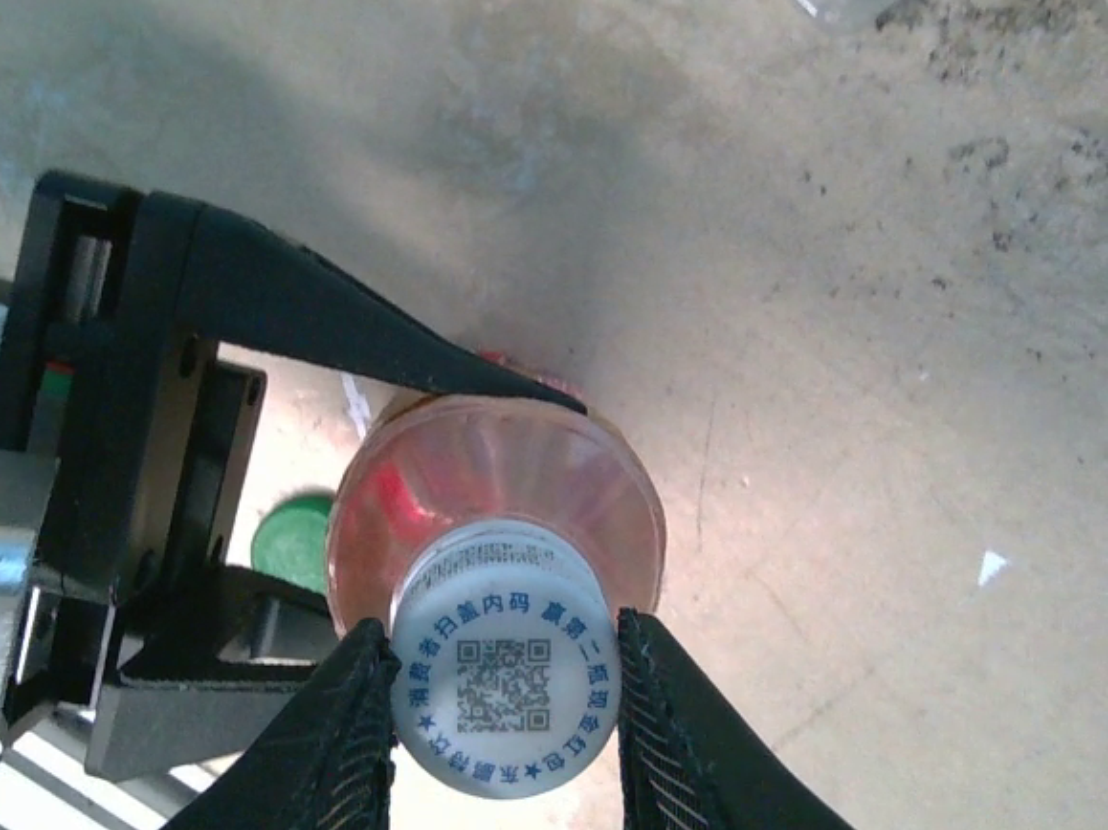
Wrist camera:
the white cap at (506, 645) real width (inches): 1.0
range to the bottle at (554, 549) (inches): 3.8
